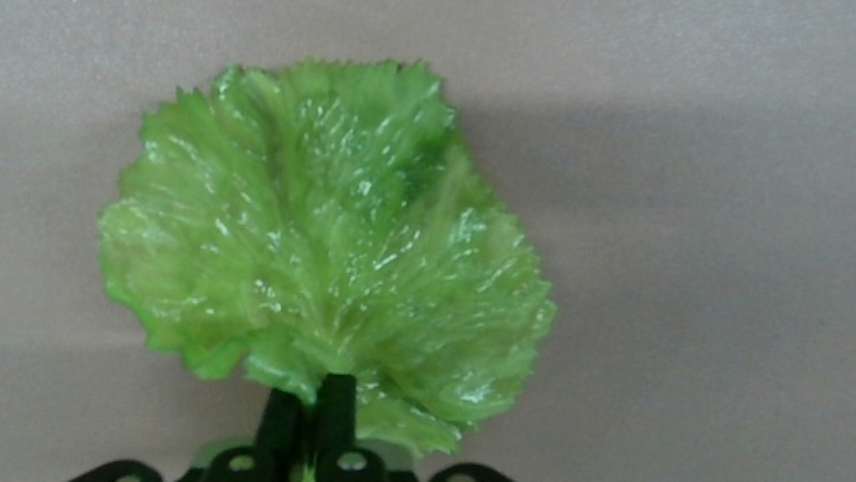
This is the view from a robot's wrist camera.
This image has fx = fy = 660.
Prompt: How wide is the green lettuce where the fingers would close on it? Roughly is fine. Answer in a sentence.
Response: From the image, the width of the green lettuce is estimated at 11 centimeters.

